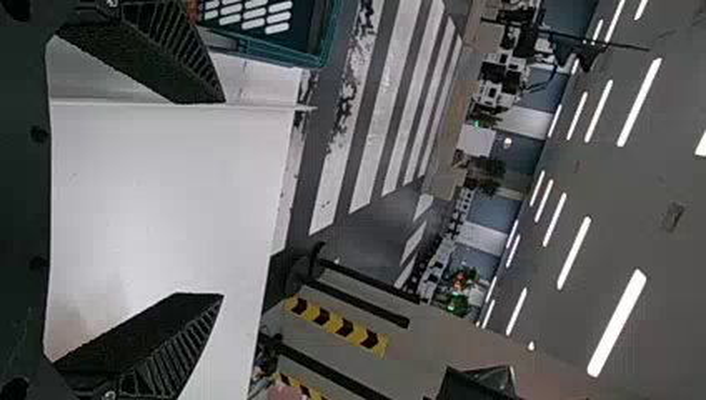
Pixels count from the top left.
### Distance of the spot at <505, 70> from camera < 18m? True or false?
True.

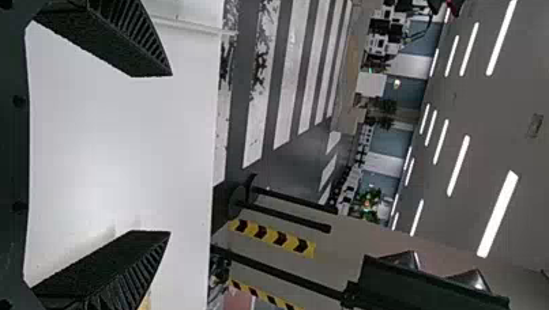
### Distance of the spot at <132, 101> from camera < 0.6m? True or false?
True.

